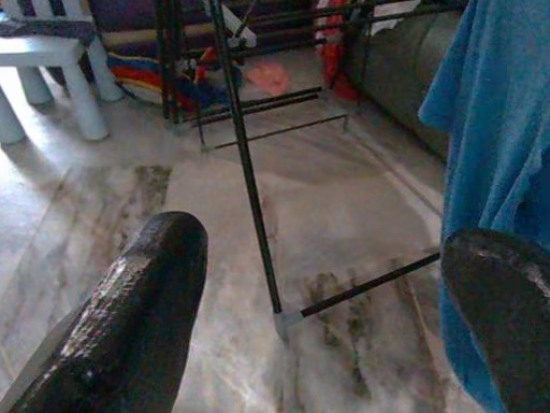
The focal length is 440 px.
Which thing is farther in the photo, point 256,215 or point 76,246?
point 76,246

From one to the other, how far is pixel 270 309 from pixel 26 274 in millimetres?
544

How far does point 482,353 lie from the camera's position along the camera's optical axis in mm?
84

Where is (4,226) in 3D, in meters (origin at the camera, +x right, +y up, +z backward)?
(-0.651, -0.049, -1.103)

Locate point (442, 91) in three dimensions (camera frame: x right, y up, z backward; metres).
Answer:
(0.181, 0.124, -0.466)

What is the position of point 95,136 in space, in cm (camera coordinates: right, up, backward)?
(-52.9, 20.8, -133.8)

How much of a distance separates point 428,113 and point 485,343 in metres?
0.448

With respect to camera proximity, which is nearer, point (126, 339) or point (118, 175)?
point (126, 339)

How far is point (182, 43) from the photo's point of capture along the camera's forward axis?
106.0 centimetres

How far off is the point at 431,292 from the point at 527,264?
0.934m

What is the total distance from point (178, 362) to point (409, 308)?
0.905 meters

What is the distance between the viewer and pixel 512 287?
7.4 cm

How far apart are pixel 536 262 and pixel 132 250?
7.2cm

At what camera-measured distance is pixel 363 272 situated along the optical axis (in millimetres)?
986

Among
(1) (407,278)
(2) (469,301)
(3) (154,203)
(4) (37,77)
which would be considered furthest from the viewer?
(4) (37,77)

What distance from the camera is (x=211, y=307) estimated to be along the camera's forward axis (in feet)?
3.031

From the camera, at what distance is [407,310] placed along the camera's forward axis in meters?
0.910

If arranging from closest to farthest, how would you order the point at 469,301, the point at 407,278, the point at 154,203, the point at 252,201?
1. the point at 469,301
2. the point at 252,201
3. the point at 407,278
4. the point at 154,203

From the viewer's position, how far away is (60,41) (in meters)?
1.240

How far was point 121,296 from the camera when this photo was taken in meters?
0.068

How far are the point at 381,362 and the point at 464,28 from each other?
24.53 inches

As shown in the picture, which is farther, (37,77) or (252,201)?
(37,77)

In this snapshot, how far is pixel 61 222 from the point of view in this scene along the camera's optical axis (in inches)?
43.68
